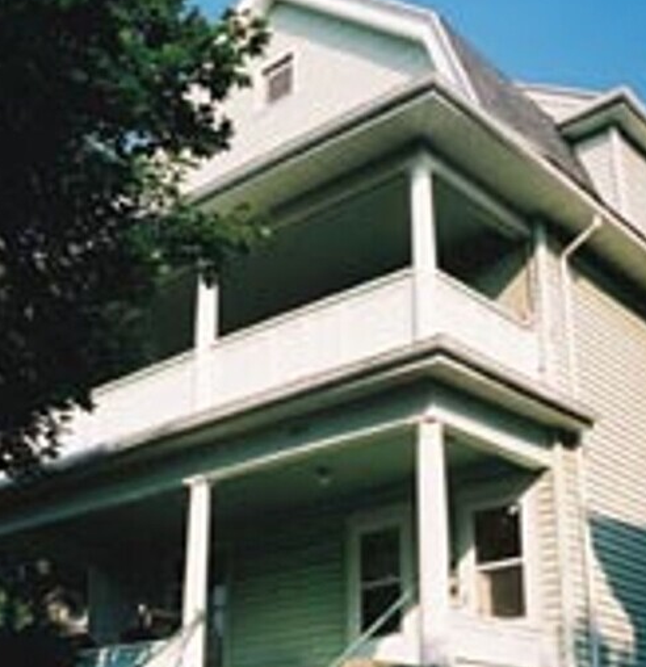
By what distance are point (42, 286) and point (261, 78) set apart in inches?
331

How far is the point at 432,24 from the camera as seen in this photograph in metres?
15.1

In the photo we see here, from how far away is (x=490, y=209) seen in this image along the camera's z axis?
44.0 feet

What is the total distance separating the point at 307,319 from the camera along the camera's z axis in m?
12.8

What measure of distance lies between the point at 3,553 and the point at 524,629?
1128cm

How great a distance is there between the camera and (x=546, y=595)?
1222 centimetres

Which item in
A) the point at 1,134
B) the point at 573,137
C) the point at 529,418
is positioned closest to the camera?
the point at 1,134

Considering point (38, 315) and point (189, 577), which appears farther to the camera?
point (189, 577)

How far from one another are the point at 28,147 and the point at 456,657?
589 cm

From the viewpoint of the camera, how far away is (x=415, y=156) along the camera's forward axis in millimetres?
12543

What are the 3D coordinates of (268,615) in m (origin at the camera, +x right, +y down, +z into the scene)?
(-0.74, 3.84, 15.75)

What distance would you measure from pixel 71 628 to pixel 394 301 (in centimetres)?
1330

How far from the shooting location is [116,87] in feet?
33.2

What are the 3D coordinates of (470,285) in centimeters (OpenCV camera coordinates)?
(184, -60, 1449)

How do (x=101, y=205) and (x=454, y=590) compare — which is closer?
(x=101, y=205)

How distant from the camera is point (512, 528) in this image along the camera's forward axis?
13038 mm

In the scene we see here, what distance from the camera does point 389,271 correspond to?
15.6 m

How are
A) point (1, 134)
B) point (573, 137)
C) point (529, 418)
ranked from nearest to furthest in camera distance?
point (1, 134), point (529, 418), point (573, 137)

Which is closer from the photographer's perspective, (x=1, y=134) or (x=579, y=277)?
(x=1, y=134)

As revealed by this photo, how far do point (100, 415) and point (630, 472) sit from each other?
6903 millimetres

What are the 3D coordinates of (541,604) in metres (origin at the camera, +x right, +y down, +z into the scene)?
(2.30, 2.85, 12.23)

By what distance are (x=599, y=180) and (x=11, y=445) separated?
9.20 m

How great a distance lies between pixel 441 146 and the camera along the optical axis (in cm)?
1278
